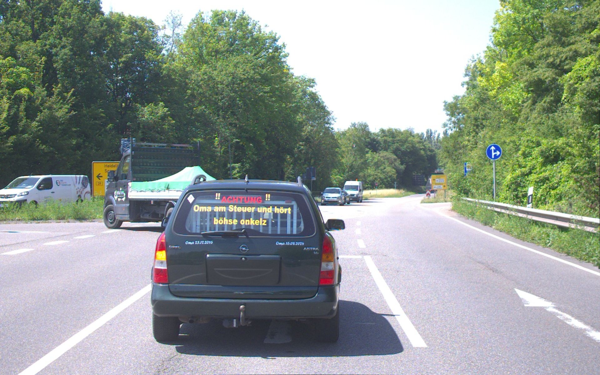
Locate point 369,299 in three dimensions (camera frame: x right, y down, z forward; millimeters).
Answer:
(884, 1414, 13157)

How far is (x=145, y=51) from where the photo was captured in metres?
73.8

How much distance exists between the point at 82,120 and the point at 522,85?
26581mm

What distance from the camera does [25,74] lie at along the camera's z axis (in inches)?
2342

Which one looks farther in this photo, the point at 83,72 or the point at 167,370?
the point at 83,72

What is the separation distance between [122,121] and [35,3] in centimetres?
958

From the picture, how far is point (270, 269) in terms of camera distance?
28.5 feet

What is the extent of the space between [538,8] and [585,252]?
97.0 feet

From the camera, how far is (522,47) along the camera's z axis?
48907 millimetres

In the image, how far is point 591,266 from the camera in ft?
61.1

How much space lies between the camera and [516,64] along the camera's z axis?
2037 inches

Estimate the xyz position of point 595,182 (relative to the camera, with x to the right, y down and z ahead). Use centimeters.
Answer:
(826, -3, 2976)

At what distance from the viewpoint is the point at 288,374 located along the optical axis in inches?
323

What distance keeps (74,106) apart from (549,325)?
51860 mm

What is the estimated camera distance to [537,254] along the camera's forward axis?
21.4 metres

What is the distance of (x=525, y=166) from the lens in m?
41.0

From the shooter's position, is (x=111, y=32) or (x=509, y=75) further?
(x=111, y=32)

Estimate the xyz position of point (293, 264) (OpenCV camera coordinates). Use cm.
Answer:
(-4, 66, 875)

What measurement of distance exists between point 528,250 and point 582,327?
11.7m

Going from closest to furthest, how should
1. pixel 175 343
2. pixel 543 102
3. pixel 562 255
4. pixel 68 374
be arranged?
pixel 68 374 → pixel 175 343 → pixel 562 255 → pixel 543 102

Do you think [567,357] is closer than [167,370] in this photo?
No

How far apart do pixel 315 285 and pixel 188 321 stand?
43.1 inches

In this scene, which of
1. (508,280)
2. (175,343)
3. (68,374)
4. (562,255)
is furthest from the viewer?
(562,255)
